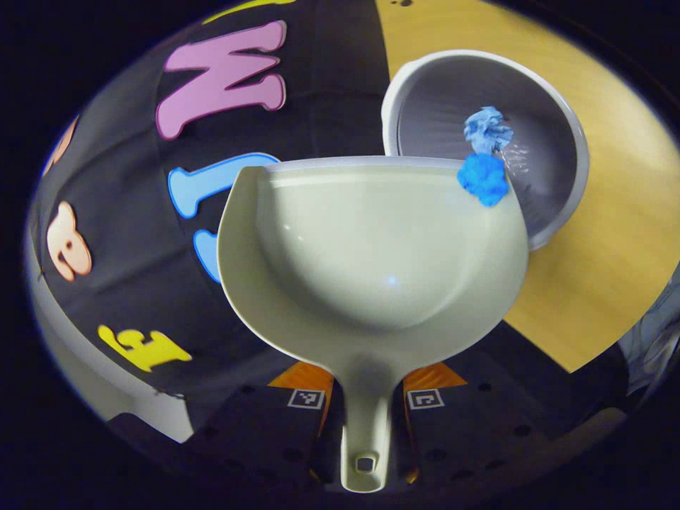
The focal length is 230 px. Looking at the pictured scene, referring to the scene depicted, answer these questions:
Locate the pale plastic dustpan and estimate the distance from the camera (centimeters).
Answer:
[373, 248], 15.1 centimeters

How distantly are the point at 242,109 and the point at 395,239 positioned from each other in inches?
16.74

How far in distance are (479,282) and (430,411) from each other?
102 mm

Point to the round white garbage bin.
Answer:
(550,142)

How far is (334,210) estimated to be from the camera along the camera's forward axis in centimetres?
15.6

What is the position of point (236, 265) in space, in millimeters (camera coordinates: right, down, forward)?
(-67, 7, 137)

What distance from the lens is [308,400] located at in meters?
0.070

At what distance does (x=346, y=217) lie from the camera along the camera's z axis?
6.08 inches

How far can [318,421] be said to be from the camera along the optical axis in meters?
0.057

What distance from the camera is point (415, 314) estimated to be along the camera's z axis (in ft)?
0.449

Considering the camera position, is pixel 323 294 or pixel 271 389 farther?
pixel 323 294

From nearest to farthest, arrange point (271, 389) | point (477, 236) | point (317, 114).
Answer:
1. point (271, 389)
2. point (477, 236)
3. point (317, 114)

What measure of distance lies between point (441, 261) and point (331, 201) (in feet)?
0.294

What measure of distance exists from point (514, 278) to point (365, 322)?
0.100 metres

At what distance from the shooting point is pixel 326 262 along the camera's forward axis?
156 millimetres

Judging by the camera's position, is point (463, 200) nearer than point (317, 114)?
Yes

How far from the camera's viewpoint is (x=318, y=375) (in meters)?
0.101

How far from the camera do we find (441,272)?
0.141 m

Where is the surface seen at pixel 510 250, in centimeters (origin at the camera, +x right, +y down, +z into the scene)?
(10.7, -0.4, 11.4)
